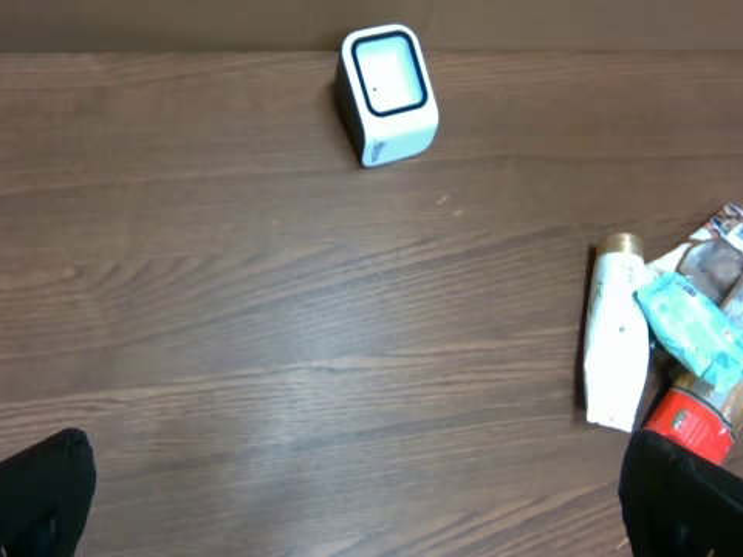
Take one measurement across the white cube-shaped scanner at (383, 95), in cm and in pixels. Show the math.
True span ≈ 13.8 cm
Opposite edges: (365, 30), (401, 158)
Span in pixels = √((401 − 365)² + (158 − 30)²) = 133 px
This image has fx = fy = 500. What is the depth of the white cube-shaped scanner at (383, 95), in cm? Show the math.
Distance = focal length × true span ÷ span in pixels = 500 × 13.8 ÷ 133 = 51.9 cm
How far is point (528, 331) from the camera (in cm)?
55.2
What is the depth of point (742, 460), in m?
0.549
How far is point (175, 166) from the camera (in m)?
0.539
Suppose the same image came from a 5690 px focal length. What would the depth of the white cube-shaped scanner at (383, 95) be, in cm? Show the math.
Distance = focal length × true span ÷ span in pixels = 5690 × 13.8 ÷ 133 = 590.4 cm
